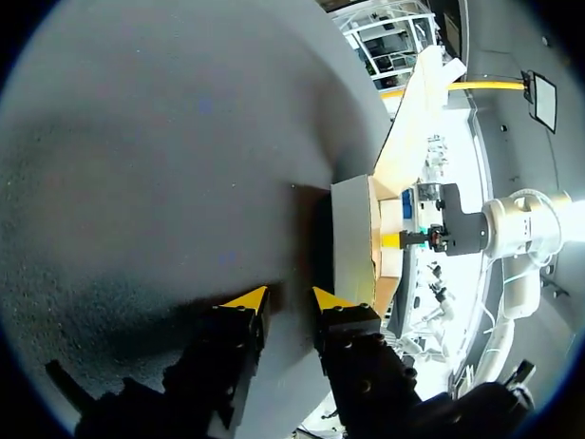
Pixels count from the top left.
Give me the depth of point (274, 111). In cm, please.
about 11.8 cm

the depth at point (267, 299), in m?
about 0.096 m

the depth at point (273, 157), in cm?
about 11.6 cm

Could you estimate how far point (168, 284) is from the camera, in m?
about 0.064 m

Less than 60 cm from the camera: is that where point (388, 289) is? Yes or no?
yes

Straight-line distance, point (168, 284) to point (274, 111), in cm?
about 11.6 cm

